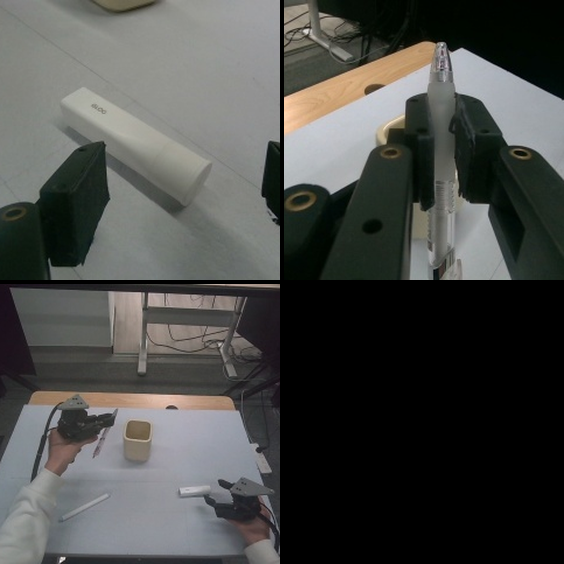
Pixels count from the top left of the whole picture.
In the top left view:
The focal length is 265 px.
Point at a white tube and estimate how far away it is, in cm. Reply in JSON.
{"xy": [132, 142], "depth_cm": 13.2}
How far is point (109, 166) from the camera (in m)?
0.147
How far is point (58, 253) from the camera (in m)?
0.068
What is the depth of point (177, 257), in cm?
11.9
